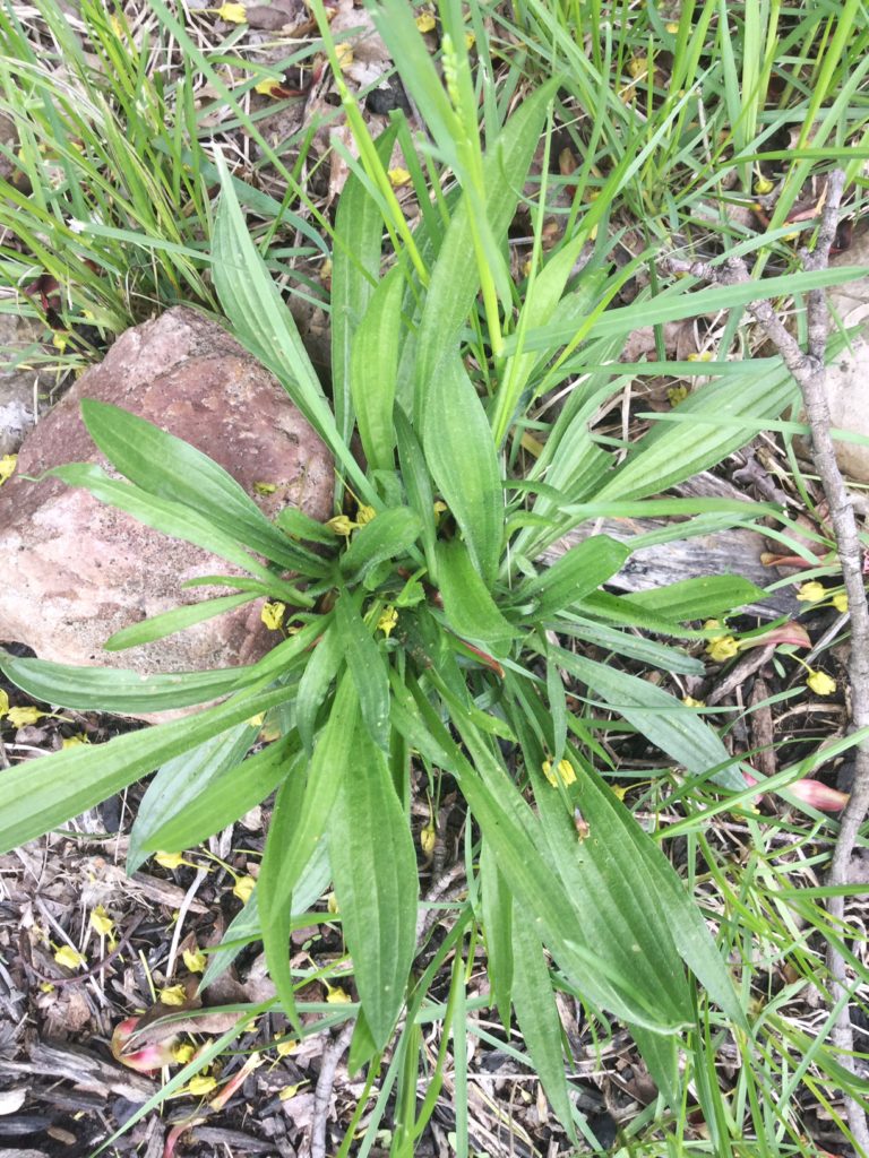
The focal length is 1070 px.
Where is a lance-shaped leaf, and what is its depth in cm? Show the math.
Location: (376, 884)
Endpoints: (362, 729), (385, 1045)
Size in pixels = √((385 − 362)² + (1045 − 729)²) = 317 px
True size ≈ 8.4 cm
Depth = focal length × true size / size in pixels = 1070 × 8.4 / 317 = 28.4 cm
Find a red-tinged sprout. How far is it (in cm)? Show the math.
Location: (810, 793)
Endpoints: (742, 775), (848, 802)
Size in pixels = √((848 − 742)² + (802 − 775)²) = 109 px
True size ≈ 3.6 cm
Depth = focal length × true size / size in pixels = 1070 × 3.6 / 109 = 35.3 cm
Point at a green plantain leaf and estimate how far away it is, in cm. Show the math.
Location: (270, 325)
Endpoints: (217, 157), (360, 495)
Size in pixels = √((360 − 217)² + (495 − 157)²) = 367 px
True size ≈ 11.1 cm
Depth = focal length × true size / size in pixels = 1070 × 11.1 / 367 = 32.4 cm
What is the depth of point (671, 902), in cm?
32.0
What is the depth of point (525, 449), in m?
0.36
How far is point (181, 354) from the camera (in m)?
0.34
